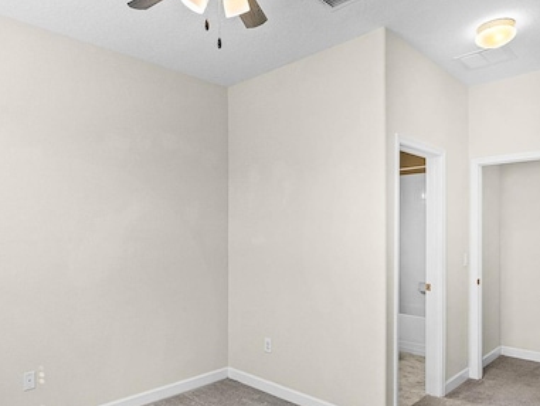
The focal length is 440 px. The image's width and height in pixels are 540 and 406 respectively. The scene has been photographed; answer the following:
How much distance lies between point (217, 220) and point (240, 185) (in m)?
0.40

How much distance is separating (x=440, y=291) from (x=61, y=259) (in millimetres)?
3030

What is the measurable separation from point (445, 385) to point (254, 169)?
2.48 meters

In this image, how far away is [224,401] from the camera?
3.52 meters

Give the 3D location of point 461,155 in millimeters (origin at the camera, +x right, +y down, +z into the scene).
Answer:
(1753, -432, 4238)

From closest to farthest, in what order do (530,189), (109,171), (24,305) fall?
(24,305) → (109,171) → (530,189)

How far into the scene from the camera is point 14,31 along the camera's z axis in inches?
110

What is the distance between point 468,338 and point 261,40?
3287 mm

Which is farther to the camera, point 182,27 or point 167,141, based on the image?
point 167,141

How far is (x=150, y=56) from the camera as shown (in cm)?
346

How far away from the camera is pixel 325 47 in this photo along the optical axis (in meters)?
3.44

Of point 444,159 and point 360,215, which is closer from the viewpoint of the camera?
point 360,215

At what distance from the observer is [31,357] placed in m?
2.78

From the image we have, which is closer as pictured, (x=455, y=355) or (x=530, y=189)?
(x=455, y=355)

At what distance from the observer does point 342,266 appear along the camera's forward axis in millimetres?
3335

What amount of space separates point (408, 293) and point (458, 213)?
59.0 inches

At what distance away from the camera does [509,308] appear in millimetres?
4948

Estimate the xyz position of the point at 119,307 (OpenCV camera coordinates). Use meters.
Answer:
(-1.16, 0.81, 3.27)

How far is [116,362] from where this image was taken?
3230 mm

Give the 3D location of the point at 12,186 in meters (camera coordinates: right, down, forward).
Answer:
(-1.69, -0.11, 2.74)

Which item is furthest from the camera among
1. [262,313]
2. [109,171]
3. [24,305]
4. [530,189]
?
[530,189]

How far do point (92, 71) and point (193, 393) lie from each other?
2.73 m

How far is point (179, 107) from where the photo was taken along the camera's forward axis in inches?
150
